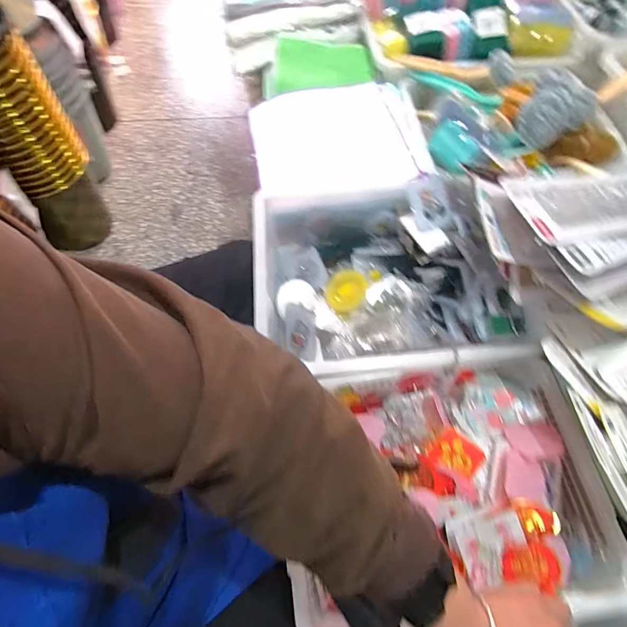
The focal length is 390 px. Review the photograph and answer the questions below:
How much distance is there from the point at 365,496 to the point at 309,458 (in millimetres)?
49

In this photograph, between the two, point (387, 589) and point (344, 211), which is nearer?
point (387, 589)

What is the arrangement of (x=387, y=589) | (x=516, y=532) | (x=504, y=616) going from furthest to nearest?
(x=516, y=532) → (x=504, y=616) → (x=387, y=589)

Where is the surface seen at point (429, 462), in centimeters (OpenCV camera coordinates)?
(15.6, 20.0, 52.1)

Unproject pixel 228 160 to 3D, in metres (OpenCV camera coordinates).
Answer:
(-0.319, -0.571, 1.443)

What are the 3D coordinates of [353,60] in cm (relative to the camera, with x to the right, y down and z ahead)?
(9.2, -57.8, 88.3)

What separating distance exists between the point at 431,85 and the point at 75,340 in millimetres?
853

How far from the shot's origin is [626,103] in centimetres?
71.8

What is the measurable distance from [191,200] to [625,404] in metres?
1.31

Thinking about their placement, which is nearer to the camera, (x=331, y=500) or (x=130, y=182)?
(x=331, y=500)

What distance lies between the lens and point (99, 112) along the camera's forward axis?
4.205 feet

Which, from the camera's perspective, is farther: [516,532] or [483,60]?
[483,60]

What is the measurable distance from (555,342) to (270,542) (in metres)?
0.43

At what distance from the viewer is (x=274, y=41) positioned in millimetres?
884

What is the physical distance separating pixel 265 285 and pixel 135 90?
5.009ft

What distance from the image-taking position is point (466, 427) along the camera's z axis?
527 millimetres

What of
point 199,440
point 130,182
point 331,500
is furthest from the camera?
point 130,182

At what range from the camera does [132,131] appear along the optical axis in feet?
4.93

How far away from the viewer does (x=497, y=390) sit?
1.771 feet

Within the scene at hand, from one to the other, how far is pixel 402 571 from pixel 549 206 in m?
0.45

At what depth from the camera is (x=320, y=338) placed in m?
0.58

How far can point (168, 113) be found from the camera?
61.43 inches

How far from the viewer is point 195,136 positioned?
150.1 centimetres
